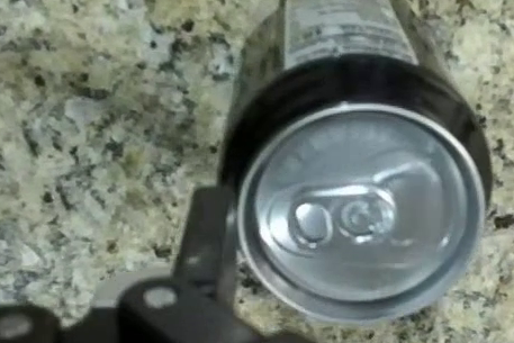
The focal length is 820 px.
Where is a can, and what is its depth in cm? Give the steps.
Pixel: (357, 178)
Edges: (227, 123), (491, 176)
Apparent span = √((491 - 227)² + (176 - 123)²) = 269 px
Actual span ≈ 6.3 cm
Depth = focal length × actual span / apparent span = 820 × 6.3 / 269 = 19.2 cm
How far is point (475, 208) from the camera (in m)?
0.19
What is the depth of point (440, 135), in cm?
18.2
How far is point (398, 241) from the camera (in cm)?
19.2
